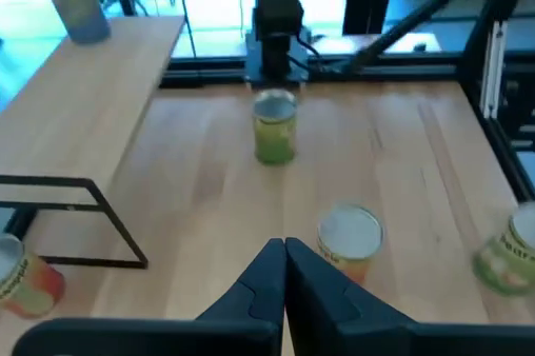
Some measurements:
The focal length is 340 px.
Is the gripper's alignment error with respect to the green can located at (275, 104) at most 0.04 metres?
Yes.
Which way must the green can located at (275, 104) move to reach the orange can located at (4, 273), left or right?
left
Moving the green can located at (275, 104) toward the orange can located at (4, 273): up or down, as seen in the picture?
down
